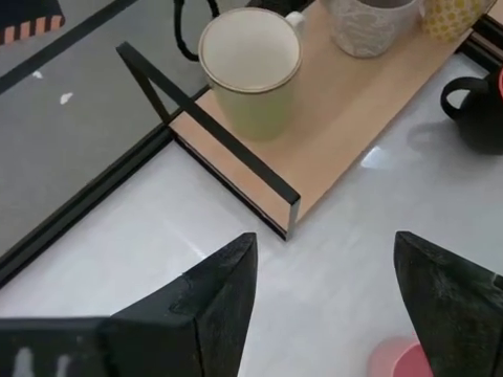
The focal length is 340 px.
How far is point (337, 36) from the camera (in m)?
0.439
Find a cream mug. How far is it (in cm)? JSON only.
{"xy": [250, 50], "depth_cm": 32.4}
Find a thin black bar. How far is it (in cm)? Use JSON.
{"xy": [139, 66], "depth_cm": 28.1}
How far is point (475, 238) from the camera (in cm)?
44.2
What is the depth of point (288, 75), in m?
0.309
